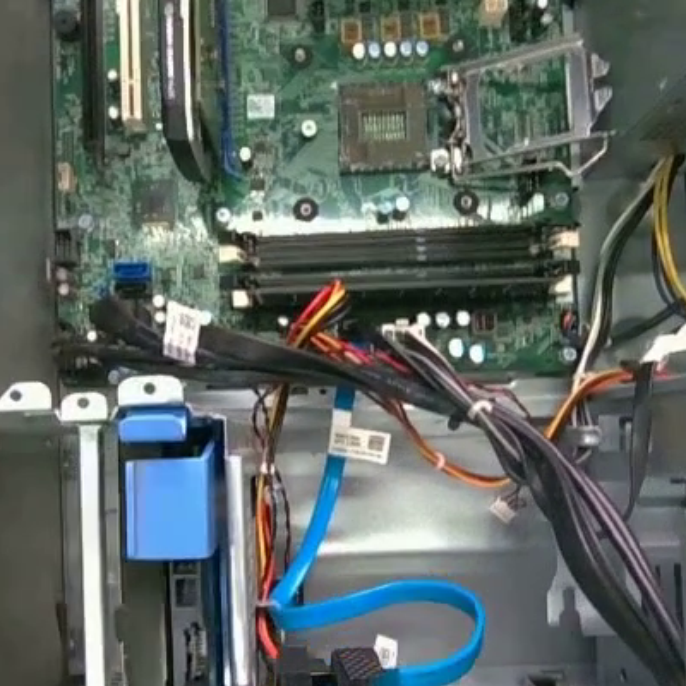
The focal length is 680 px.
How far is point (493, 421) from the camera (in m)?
0.246
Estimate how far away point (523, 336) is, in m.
0.313
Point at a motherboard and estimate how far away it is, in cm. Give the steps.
Pixel: (258, 153)
Edge pixels: (56, 183), (575, 187)
Size in the image = √((575 - 56)² + (187 - 183)²) = 519 px
Physical size ≈ 24.3 cm
Distance = focal length × physical size / size in the image = 680 × 24.3 / 519 = 31.8 cm
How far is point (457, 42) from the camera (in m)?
0.317
